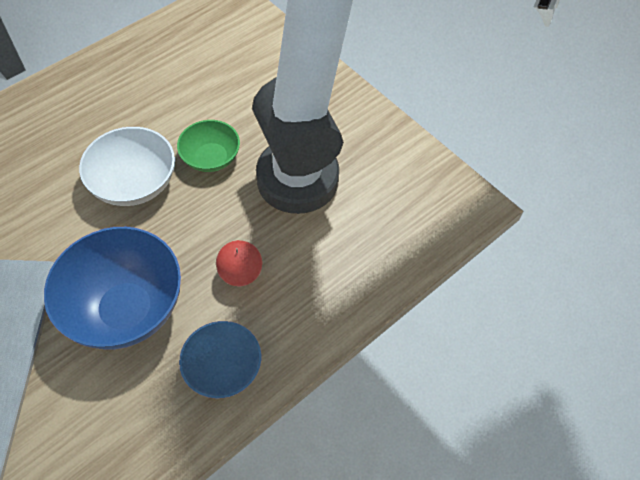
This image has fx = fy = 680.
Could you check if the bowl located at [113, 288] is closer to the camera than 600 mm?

No

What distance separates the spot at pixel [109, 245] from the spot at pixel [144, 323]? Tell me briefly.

The distance is about 120 mm.

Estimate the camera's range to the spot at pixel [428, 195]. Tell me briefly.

About 1046 mm.

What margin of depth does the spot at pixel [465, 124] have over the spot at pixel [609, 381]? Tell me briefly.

I'd say 434 mm.

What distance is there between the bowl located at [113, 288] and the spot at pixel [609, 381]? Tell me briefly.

Somewhere around 1303 mm.

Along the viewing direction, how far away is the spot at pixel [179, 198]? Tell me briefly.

About 1034 mm.

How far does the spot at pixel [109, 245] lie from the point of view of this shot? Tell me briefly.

940 mm from the camera.

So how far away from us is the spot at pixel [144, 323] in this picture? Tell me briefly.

The spot at pixel [144, 323] sits about 919 mm away.

